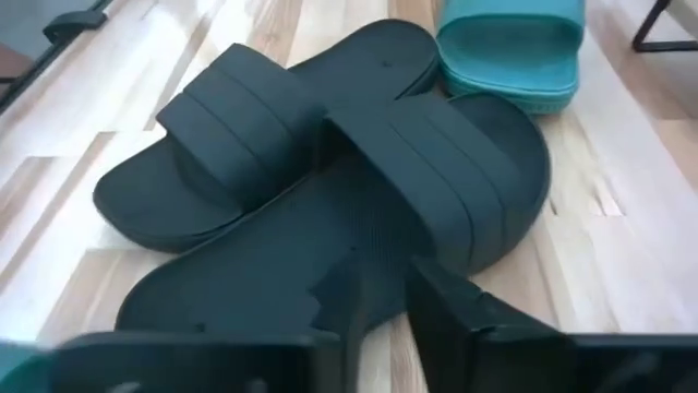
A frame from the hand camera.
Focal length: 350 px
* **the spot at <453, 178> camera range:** 0.148 meters
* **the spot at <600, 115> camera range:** 0.245 meters
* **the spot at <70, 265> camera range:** 0.199 meters
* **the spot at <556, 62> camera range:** 0.242 meters
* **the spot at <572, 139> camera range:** 0.234 meters
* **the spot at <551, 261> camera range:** 0.184 meters
